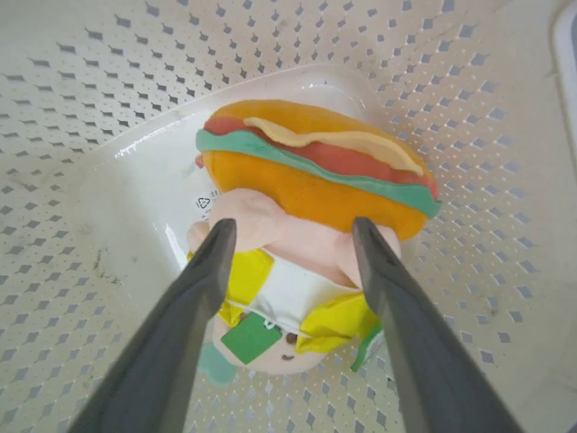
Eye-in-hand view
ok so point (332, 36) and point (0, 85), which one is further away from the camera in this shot point (332, 36)
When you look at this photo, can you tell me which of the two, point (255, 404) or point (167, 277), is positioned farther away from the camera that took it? point (167, 277)
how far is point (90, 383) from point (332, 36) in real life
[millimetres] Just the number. 263
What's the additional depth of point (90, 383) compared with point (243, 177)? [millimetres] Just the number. 46
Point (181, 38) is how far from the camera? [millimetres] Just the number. 129
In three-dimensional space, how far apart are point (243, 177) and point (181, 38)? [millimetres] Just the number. 68
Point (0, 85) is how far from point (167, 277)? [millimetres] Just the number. 164
